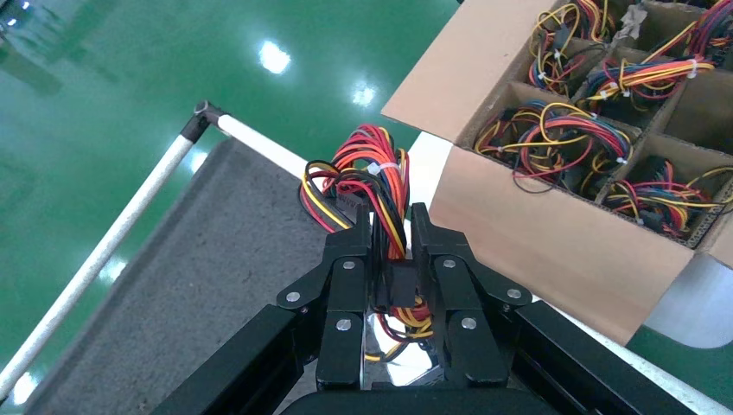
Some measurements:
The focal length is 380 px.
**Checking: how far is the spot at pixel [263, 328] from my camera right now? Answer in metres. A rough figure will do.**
Approximately 0.10 metres.

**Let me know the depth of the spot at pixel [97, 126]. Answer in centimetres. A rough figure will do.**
Approximately 228 centimetres.

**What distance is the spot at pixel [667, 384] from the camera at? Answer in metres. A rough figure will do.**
Approximately 0.29 metres.

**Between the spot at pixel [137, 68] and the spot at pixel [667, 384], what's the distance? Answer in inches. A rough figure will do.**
Approximately 111 inches.

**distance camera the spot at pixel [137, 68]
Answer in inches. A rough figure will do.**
Approximately 91 inches.

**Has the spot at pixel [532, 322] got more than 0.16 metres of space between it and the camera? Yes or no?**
No.

